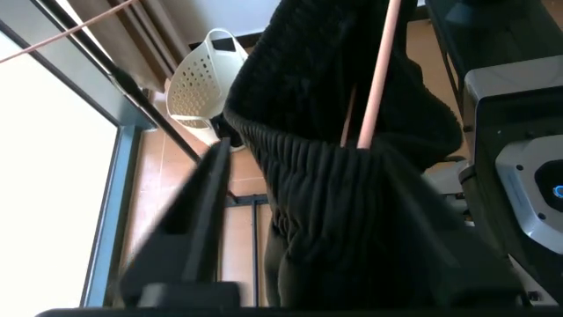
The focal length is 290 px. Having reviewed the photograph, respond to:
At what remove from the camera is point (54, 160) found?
118.8cm

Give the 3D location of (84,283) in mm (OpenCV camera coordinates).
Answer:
(-842, 541, 1225)

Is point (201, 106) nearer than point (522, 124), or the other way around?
point (522, 124)

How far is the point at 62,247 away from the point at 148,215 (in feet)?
1.130

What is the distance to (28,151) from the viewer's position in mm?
1092

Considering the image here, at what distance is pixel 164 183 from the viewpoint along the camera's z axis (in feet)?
4.578

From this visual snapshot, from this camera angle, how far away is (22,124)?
1080mm

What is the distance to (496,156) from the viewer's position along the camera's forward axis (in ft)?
1.254

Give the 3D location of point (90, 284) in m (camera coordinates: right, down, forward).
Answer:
(-0.789, 0.531, 1.186)

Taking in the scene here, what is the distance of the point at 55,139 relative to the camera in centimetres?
120.1

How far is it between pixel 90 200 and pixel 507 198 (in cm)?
152.8

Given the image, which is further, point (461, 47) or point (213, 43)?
point (213, 43)

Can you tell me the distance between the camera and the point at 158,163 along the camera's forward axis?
1.454 metres

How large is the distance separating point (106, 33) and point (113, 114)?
46.2 centimetres

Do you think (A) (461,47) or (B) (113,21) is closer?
(A) (461,47)

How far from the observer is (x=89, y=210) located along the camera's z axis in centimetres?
131.5

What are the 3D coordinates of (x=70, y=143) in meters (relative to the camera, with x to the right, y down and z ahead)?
(-0.928, -0.068, 1.267)

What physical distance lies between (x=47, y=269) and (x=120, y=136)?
2.247 ft

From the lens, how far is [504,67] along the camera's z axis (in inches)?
15.69

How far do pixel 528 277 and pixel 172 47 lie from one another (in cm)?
150.9

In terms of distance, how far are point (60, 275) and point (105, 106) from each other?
30.47 inches
